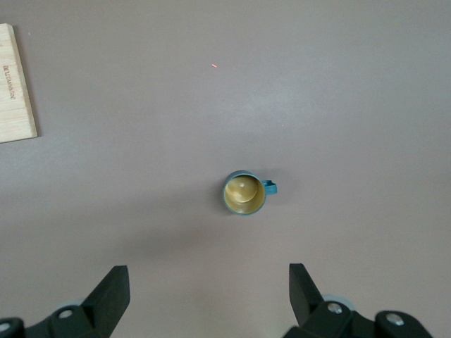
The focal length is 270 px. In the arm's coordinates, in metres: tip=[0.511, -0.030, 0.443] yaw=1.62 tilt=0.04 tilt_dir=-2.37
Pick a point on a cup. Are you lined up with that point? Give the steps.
Cup: at (244, 193)
Going straight down, the gripper lands at: (225, 181)
Offset right in the picture ~ 0.041 m
Offset up in the picture ~ -0.029 m
Picture right, in the arm's axes = (cos(yaw), sin(yaw)) = (cos(1.62), sin(1.62)) = (-0.049, 0.999)
Picture up, in the arm's axes = (-sin(yaw), cos(yaw)) = (-0.999, -0.049)
Move = offset right * picture right + offset up * picture up = 0.041 * (-0.049, 0.999) + (-0.029) * (-0.999, -0.049) = (0.027, 0.042) m
Goal = tip + move = (0.511, -0.030) + (0.027, 0.042) = (0.538, 0.012) m
Distance to move = sqrt(0.027**2 + 0.042**2) = 0.050 m
Lined up (within 0.02 m)? 0.050 >= 0.02, so no
